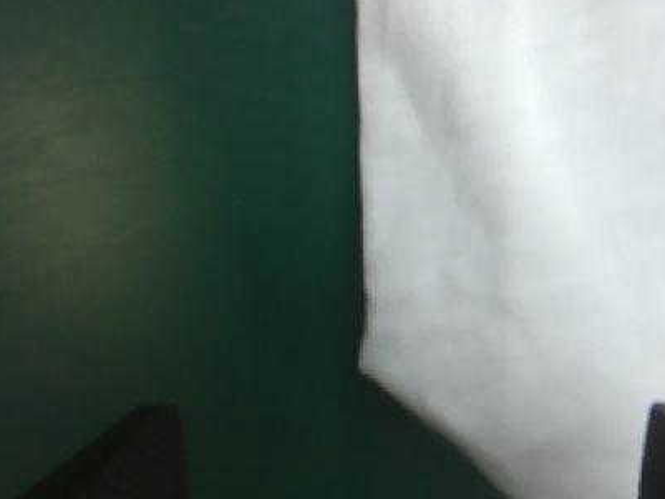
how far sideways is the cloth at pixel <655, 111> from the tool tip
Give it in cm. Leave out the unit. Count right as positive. 4.0
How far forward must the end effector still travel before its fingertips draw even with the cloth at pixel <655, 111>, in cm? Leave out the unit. 3.7
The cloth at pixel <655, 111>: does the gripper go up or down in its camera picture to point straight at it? up
